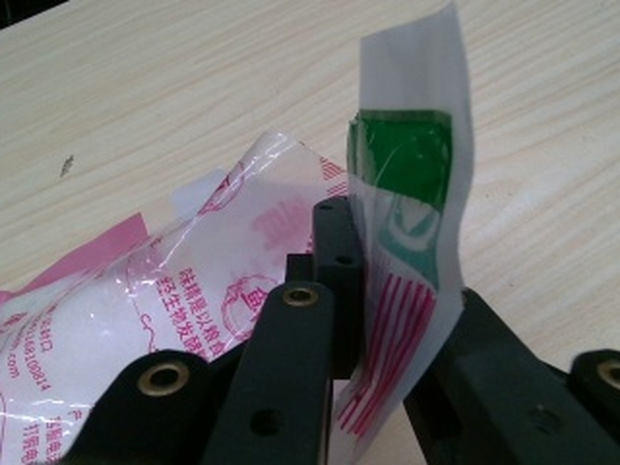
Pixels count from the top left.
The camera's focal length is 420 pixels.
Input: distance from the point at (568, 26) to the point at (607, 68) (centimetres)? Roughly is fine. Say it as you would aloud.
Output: Four centimetres.
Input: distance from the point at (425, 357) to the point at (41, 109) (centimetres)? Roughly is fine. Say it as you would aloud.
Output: Thirty-one centimetres.
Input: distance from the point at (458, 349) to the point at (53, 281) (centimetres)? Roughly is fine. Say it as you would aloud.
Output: Nineteen centimetres.
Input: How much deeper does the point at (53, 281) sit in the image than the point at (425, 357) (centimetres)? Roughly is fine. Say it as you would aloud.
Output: Thirteen centimetres.
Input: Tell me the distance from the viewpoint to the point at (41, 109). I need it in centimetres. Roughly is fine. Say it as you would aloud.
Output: Twenty-eight centimetres.
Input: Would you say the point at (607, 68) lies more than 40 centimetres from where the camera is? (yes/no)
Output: No.
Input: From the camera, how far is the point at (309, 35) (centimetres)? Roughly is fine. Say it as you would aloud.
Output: Twenty-six centimetres.
